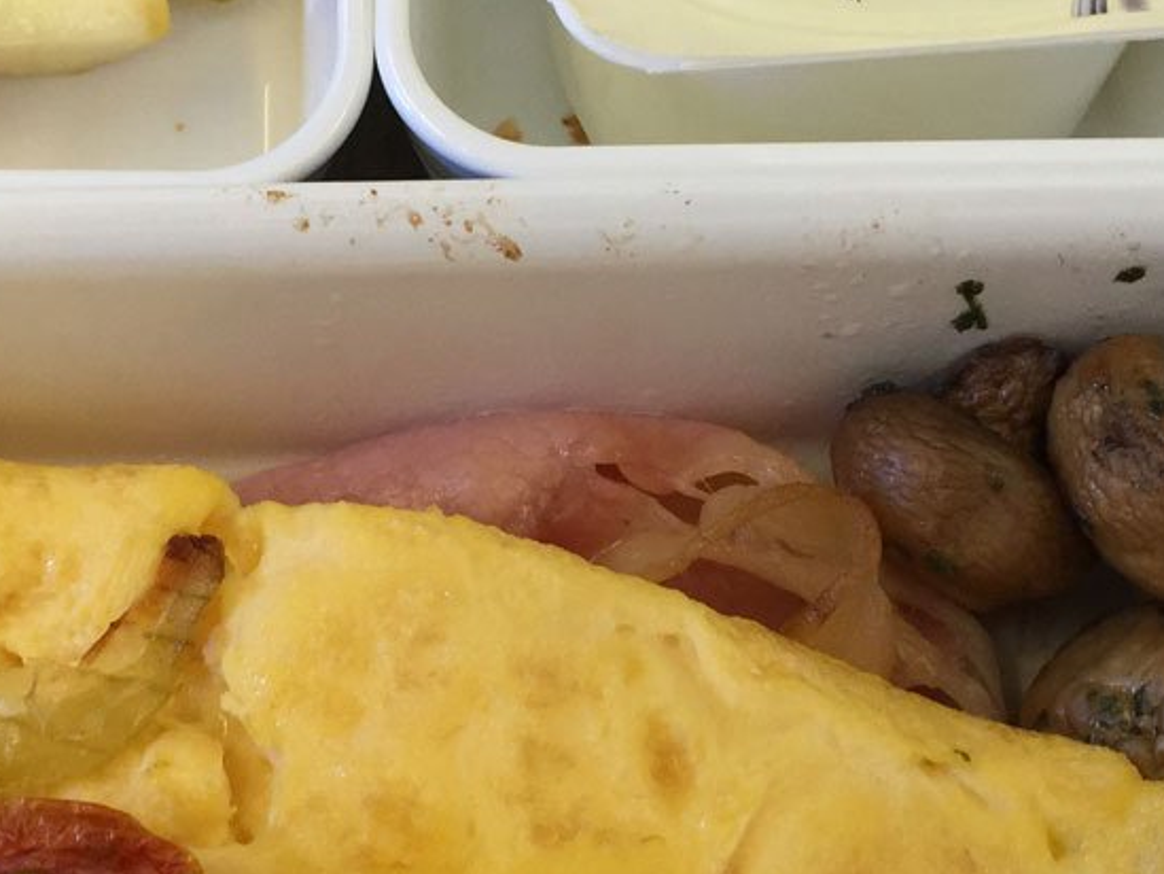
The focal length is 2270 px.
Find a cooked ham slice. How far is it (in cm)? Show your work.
Position in the image: (658, 525)
Endpoints: (247, 478), (986, 639)
Span in the image = √((986 − 247)² + (639 − 478)²) = 756 px
Physical span ≈ 6.6 cm
Depth = focal length × physical span / span in the image = 2270 × 6.6 / 756 = 19.8 cm
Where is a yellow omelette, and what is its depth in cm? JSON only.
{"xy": [575, 862], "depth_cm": 17.2}
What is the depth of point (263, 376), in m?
0.198
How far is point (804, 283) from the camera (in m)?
0.189
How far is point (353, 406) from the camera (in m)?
0.202
